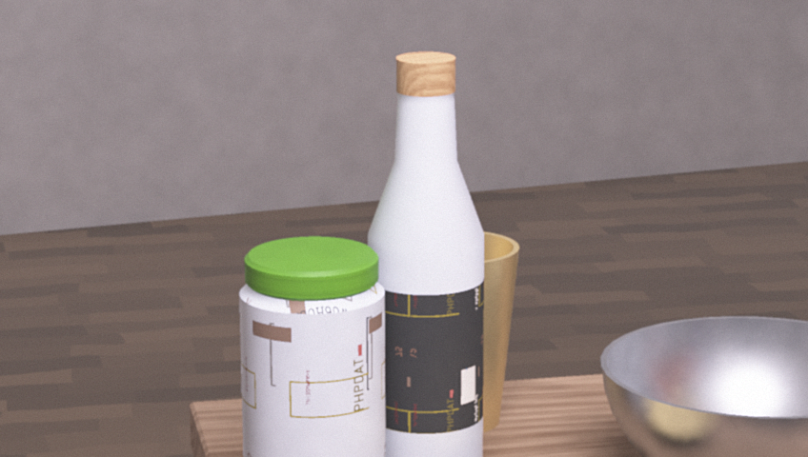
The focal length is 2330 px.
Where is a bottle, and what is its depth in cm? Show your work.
Position in the image: (430, 274)
Opposite edges: (377, 254), (483, 254)
Span in the image = 483 - 377 = 106 px
Actual span ≈ 5.4 cm
Depth = focal length · actual span / span in the image = 2330 · 5.4 / 106 = 118.7 cm
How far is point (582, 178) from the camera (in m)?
4.539
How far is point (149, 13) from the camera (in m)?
4.172
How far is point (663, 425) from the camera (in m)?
1.172
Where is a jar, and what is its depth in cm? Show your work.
Position in the image: (313, 349)
Opposite edges: (241, 347), (384, 346)
Span in the image = √((384 - 241)² + (347 - 346)²) = 143 px
Actual span ≈ 7.1 cm
Depth = focal length · actual span / span in the image = 2330 · 7.1 / 143 = 115.7 cm
